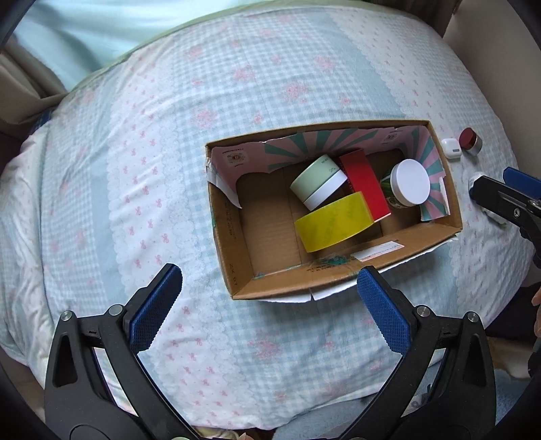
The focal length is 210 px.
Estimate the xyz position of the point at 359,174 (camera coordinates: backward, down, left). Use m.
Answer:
(-0.272, -0.047, -0.125)

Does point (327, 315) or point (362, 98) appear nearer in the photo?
point (327, 315)

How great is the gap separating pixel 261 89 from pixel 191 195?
226mm

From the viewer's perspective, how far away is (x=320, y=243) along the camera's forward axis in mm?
224

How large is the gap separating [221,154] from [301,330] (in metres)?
0.273

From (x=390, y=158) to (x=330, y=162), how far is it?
0.141 metres

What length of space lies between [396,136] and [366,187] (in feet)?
0.312

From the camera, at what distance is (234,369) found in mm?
265

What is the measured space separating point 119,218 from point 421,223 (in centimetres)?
53.1

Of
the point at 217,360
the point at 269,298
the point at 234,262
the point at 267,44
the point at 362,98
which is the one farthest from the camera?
the point at 267,44

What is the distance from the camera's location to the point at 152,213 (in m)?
0.313

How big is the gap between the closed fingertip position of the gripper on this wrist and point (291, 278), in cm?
11.1

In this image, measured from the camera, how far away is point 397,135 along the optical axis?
0.255 meters

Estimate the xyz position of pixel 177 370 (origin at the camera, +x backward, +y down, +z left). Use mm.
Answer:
(-265, 298, 170)

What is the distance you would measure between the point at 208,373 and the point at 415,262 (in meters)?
0.404

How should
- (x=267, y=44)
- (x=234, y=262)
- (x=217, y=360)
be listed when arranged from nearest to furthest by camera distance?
(x=234, y=262) → (x=217, y=360) → (x=267, y=44)

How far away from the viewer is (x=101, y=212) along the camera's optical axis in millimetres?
320

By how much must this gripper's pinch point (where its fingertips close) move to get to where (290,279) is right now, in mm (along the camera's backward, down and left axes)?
(-94, 46, -23)

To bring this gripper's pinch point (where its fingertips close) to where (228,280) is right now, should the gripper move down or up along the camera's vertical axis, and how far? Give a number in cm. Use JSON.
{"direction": "down", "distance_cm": 3.9}

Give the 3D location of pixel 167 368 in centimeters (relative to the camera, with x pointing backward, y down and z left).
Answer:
(-26.5, 30.1, 19.3)

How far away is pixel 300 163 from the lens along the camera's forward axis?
310 millimetres

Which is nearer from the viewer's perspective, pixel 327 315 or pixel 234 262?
pixel 234 262

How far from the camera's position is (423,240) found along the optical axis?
21.6cm

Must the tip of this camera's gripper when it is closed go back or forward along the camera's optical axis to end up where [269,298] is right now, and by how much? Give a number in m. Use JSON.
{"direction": "forward", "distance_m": 0.070}

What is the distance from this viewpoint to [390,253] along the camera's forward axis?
21.6 centimetres

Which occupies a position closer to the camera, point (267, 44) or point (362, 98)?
point (362, 98)

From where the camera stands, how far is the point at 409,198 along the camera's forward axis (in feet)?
0.814
